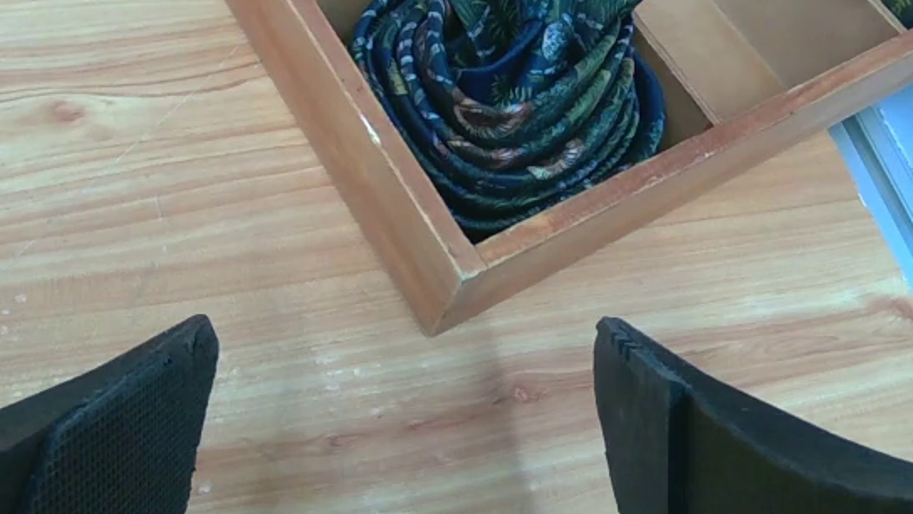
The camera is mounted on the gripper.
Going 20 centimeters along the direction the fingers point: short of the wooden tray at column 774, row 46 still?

No.

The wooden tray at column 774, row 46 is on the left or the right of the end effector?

right

